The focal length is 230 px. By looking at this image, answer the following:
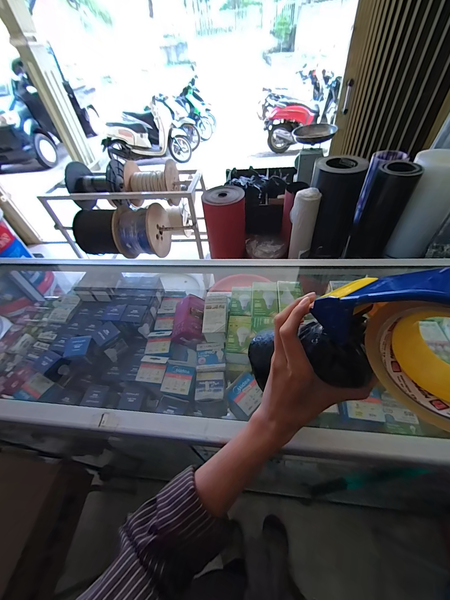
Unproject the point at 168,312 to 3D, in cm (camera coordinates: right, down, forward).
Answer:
(-15.5, 3.5, 64.2)

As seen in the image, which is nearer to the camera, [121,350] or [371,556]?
[121,350]

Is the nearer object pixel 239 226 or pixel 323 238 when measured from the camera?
pixel 323 238

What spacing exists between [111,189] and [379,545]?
239.9cm

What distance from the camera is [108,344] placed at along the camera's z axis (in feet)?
1.734

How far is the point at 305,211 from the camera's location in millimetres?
1187

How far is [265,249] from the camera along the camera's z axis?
1496 mm

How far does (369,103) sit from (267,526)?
9.178 feet

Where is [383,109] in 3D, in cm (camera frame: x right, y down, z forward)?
(124.0, -149.1, 183.4)

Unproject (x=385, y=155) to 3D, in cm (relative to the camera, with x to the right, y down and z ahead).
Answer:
(85.1, -76.7, 124.6)

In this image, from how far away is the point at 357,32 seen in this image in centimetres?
149.7

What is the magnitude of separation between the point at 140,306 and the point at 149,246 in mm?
1017

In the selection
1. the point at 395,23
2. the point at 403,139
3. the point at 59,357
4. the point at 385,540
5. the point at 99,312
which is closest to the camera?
the point at 59,357

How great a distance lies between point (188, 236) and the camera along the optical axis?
7.925ft

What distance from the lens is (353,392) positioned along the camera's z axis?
22.9 cm

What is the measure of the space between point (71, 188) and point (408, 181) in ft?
6.225

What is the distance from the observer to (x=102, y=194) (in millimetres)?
1582

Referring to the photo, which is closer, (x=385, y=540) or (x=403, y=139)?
(x=385, y=540)

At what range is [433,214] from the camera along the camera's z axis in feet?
3.985

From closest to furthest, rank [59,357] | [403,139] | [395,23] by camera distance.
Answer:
[59,357], [395,23], [403,139]

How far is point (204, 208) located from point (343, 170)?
730mm

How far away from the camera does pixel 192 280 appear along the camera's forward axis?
1102 millimetres

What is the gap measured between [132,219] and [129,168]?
35.0 centimetres
